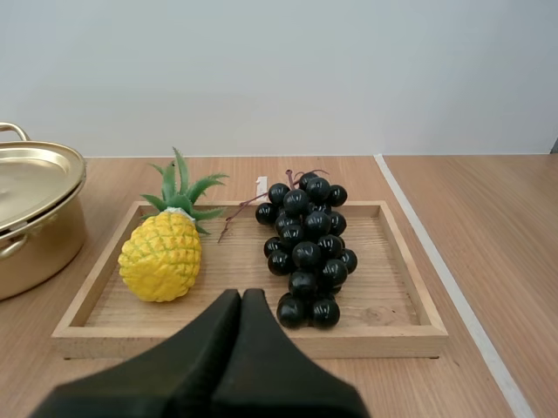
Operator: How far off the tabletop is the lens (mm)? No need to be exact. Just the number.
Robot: 218
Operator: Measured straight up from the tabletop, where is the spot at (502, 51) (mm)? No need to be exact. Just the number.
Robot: 139
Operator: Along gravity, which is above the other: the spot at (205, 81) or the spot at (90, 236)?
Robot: spot at (205, 81)
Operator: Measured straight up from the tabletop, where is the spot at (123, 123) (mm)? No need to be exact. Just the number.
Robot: 52
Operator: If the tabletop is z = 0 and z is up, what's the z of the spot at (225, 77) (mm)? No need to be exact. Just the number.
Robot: 110
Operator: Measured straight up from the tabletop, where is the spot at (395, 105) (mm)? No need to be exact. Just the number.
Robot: 72
